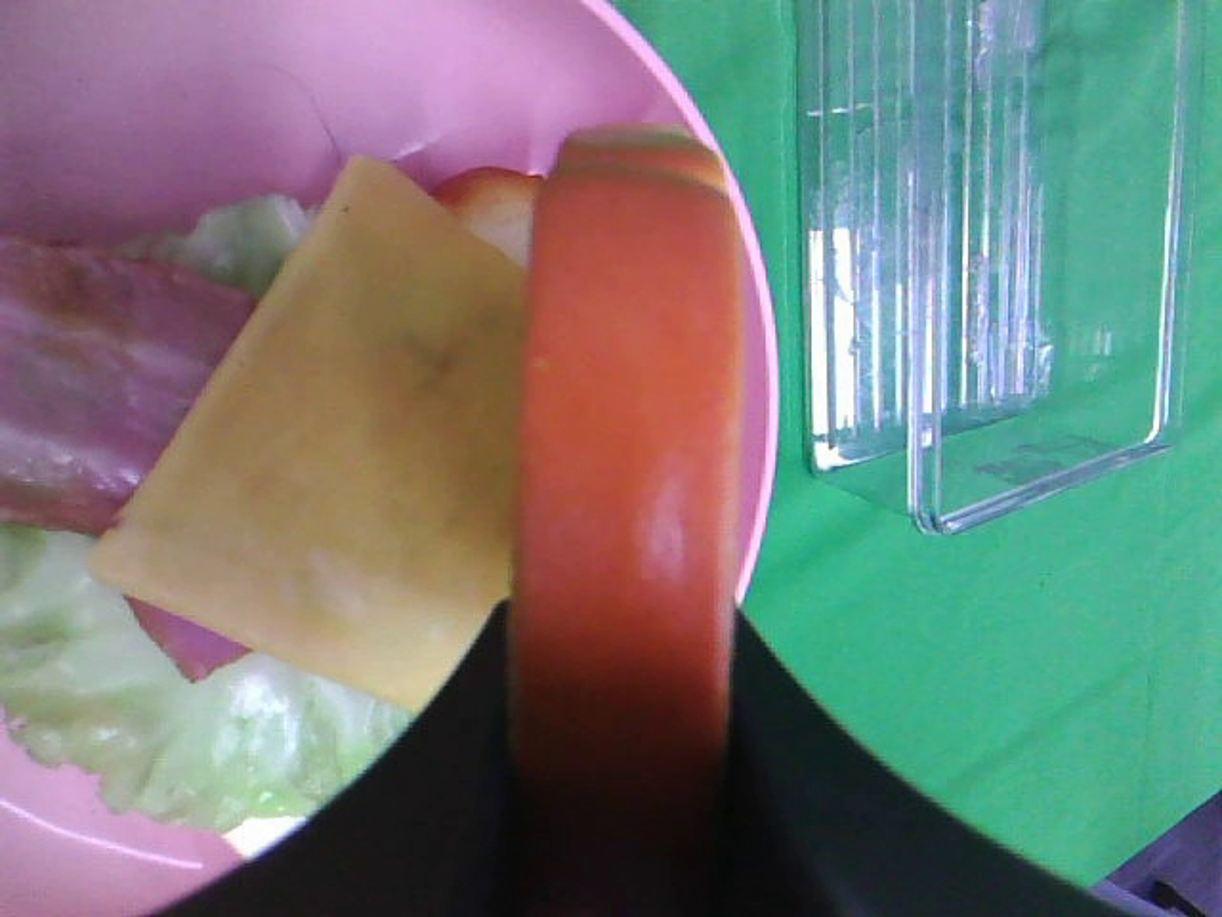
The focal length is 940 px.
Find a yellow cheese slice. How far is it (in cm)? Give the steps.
Location: (319, 516)
Opposite edges: (253, 644), (507, 257)
Size in the image = √((507 - 253)² + (644 - 257)²) = 463 px
Physical size ≈ 8.4 cm
Distance from the camera = focal length × physical size / size in the image = 940 × 8.4 / 463 = 17.1 cm
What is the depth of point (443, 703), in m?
0.09
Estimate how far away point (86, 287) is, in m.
0.15
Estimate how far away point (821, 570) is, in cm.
30.6
